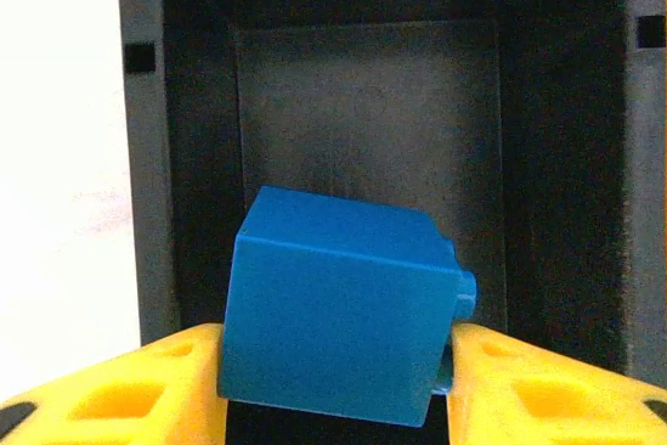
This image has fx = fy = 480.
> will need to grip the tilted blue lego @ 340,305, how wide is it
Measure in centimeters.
Maybe 3.8 cm.
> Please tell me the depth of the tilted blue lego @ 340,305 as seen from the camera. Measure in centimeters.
Roughly 8.1 cm from the viewpoint.
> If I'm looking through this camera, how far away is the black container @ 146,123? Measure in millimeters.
Somewhere near 104 mm.
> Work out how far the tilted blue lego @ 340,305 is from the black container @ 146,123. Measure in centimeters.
5.8 cm or so.
